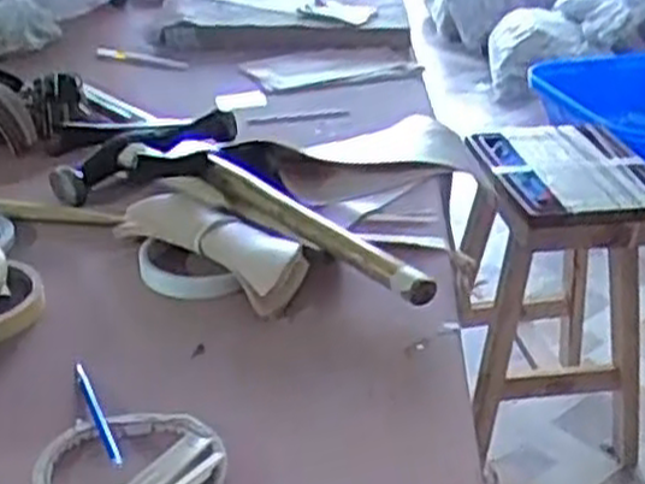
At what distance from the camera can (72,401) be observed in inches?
20.88

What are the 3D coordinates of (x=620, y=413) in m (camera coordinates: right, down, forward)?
(0.448, 0.258, 1.389)

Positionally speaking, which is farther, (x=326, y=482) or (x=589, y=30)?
(x=589, y=30)

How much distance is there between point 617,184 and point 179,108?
0.606 metres

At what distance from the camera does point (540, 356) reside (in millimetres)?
1586

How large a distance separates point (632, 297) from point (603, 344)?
347mm

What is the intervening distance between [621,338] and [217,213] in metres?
0.865

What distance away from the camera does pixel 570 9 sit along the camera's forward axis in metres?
2.809

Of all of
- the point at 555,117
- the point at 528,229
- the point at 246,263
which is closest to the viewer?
the point at 246,263

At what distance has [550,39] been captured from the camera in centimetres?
268.9

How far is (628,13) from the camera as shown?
2.768m

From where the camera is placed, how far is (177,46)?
1.059 m

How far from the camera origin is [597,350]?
167.6 cm

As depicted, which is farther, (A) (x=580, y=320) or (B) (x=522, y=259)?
(A) (x=580, y=320)

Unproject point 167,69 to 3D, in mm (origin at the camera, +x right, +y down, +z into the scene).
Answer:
(-176, -197, 1053)

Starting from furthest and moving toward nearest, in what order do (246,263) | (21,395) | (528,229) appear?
(528,229), (246,263), (21,395)

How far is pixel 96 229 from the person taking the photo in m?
0.692

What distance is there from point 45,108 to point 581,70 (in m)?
2.003

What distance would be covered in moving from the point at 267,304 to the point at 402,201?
0.201 metres

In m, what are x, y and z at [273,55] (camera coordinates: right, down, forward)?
(-0.055, -0.212, 1.051)

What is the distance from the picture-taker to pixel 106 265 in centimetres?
65.2

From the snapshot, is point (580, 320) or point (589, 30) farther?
point (589, 30)

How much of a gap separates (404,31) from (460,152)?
32.3 cm
